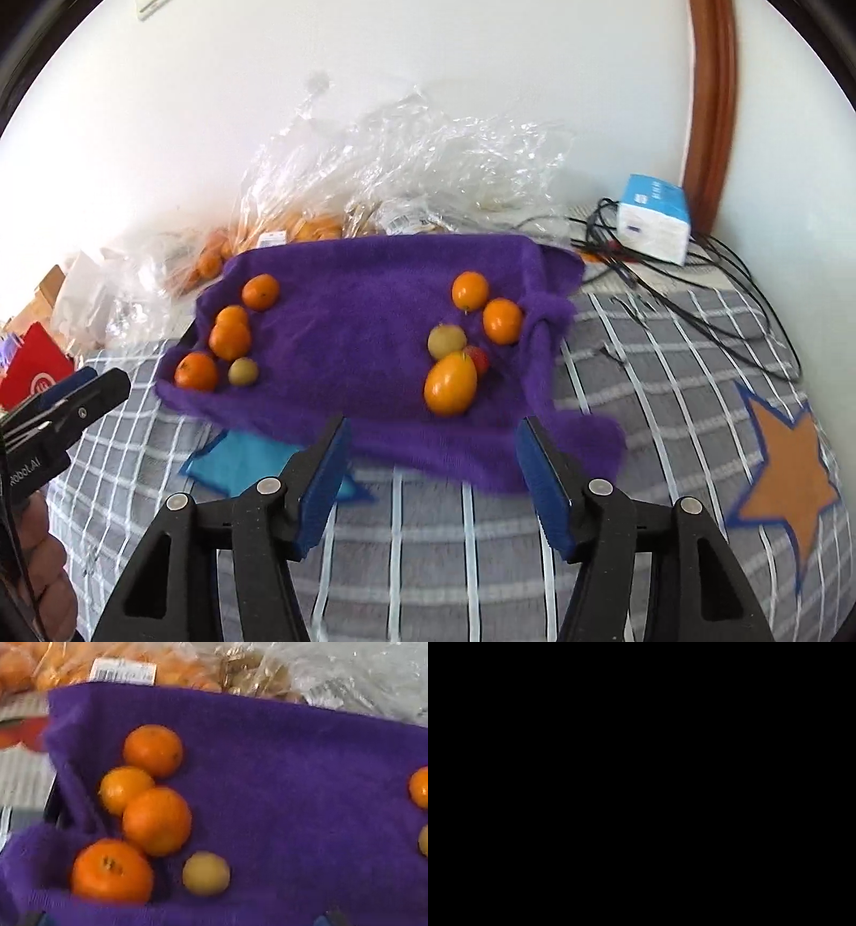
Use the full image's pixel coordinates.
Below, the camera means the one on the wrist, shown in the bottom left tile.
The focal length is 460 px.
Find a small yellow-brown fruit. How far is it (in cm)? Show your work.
Location: (206, 873)
Endpoints: (182, 874), (229, 874)
Apparent size = 229 − 182 = 47 px
Real size ≈ 2.6 cm
Distance from the camera = focal length × real size ÷ apparent size = 460 × 2.6 ÷ 47 = 25.4 cm
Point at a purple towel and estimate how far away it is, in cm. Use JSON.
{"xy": [288, 804], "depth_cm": 31.6}
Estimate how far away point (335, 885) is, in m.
0.27
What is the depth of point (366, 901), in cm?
26.1
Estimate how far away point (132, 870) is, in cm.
22.2
